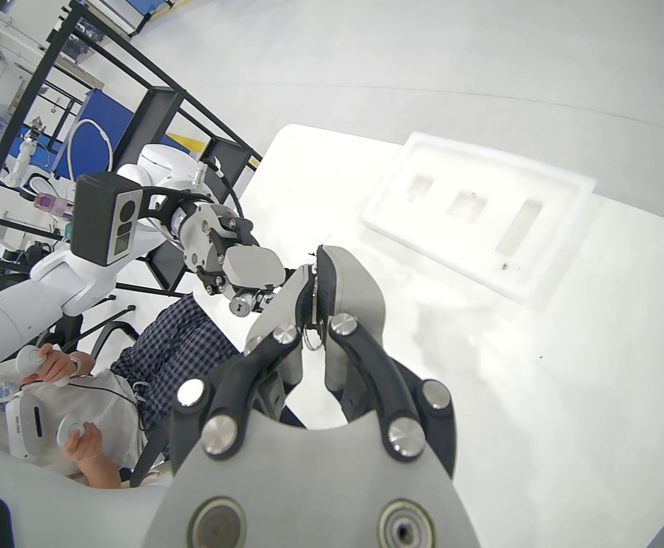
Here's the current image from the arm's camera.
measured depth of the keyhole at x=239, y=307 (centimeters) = 20.4
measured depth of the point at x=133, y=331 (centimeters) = 96.5
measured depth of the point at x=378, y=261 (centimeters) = 49.4
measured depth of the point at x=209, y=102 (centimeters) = 224.6
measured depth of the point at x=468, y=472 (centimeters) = 34.4
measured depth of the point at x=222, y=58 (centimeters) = 237.4
